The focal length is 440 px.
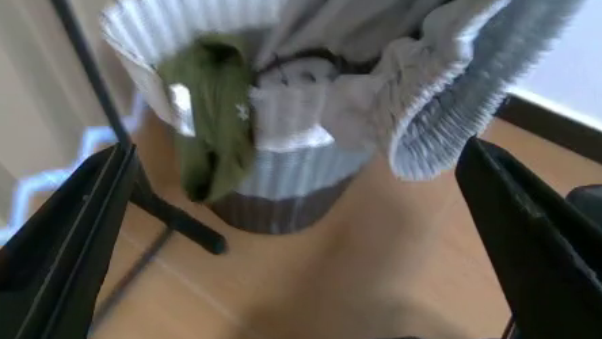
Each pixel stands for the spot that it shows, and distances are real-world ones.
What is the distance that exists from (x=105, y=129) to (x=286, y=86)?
0.65m

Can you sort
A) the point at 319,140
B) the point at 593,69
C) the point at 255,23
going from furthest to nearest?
1. the point at 593,69
2. the point at 255,23
3. the point at 319,140

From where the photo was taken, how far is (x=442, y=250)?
3.093ft

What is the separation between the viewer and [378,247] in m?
0.94

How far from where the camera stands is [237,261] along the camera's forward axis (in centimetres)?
91.0

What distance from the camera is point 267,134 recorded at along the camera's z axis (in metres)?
0.65

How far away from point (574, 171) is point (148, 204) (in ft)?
3.34

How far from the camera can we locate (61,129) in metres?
0.92

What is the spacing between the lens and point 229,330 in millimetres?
834

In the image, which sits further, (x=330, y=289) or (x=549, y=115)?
(x=549, y=115)

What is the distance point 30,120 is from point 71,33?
365 mm

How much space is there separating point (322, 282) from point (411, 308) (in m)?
0.18

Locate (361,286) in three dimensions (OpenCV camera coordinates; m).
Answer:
(0.116, 0.234, 0.895)

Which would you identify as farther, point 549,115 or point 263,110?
point 549,115

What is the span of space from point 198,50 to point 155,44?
28.6cm

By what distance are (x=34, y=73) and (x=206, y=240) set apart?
1.533ft

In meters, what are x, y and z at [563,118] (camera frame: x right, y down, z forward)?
(0.636, -0.125, 1.135)

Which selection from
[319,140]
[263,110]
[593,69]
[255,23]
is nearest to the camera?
[263,110]

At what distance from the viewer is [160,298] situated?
861 millimetres

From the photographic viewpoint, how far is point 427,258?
36.67 inches

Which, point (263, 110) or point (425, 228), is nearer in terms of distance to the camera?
point (263, 110)

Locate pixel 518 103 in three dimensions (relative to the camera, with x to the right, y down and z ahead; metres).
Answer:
(0.546, -0.168, 1.169)

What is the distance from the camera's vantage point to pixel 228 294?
34.28 inches
